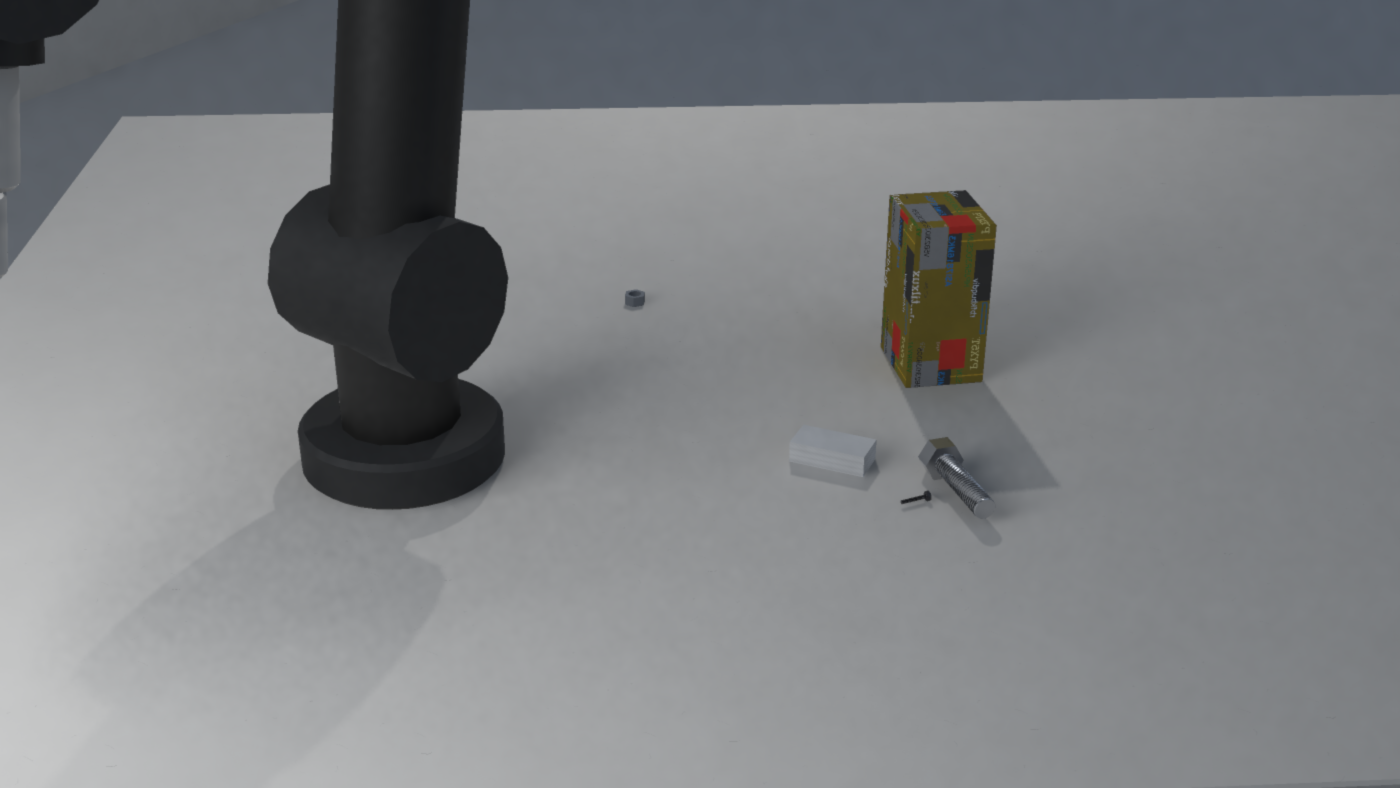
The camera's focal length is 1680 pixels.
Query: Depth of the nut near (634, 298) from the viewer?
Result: 1.41 meters.
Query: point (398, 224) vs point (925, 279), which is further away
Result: Point (925, 279).
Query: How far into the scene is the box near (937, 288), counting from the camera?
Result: 1.25 meters.
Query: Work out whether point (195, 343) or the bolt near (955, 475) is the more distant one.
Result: Point (195, 343).
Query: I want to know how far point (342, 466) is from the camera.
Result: 1.12 meters.
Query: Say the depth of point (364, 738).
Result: 0.92 meters.
